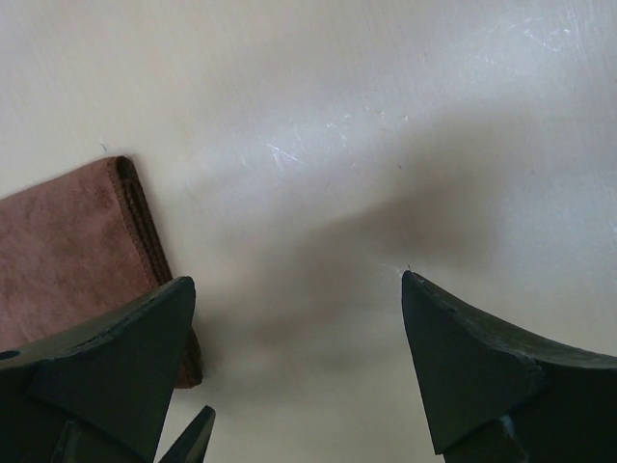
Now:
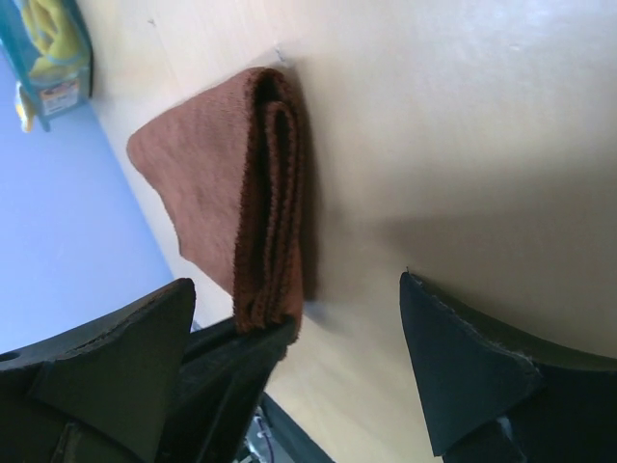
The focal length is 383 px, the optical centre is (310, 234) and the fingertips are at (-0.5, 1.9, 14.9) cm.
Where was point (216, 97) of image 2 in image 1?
[61, 183]
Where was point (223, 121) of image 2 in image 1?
[70, 199]
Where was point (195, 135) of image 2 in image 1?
[23, 221]
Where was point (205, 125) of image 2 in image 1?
[42, 209]
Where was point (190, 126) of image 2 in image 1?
[17, 214]
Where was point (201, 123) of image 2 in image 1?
[36, 208]
